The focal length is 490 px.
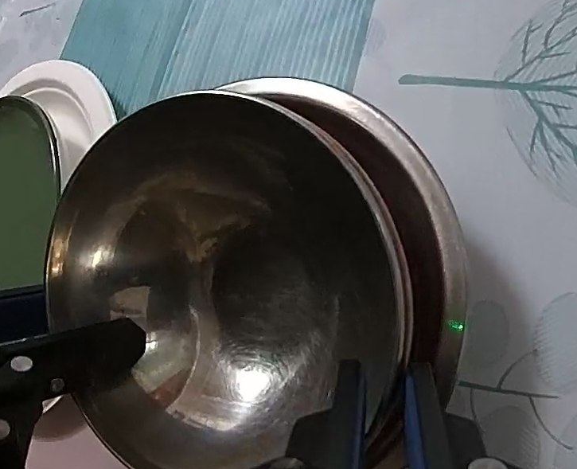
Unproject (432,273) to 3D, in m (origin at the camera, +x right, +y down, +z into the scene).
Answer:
(0.038, 0.010, 0.126)

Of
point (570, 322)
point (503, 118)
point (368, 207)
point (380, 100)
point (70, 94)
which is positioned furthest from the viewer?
point (70, 94)

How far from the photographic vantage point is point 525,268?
0.16 metres

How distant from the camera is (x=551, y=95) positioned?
6.64 inches

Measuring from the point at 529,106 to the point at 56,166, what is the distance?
0.736 feet

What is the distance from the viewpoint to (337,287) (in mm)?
145

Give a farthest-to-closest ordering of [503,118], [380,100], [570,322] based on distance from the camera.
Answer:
[380,100] > [503,118] > [570,322]

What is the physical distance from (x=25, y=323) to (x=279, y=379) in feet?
0.31

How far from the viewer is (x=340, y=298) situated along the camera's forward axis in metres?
0.14

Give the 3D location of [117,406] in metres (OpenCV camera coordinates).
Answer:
(-0.062, 0.059, 0.157)

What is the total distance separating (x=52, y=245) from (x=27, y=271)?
4.51 inches

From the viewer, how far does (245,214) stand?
16.0cm

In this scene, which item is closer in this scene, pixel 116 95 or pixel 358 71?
pixel 358 71

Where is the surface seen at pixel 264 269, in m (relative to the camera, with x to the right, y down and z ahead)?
(-0.008, 0.011, 0.161)

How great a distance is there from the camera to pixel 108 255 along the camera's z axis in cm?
16.7

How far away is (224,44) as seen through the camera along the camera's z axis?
0.24 metres

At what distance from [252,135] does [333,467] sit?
9.7 cm

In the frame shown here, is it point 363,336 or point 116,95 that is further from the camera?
point 116,95

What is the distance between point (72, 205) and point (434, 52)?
157 millimetres

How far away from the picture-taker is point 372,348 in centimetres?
13.2

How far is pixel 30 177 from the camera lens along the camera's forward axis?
0.824 ft

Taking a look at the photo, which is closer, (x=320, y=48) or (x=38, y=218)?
(x=320, y=48)
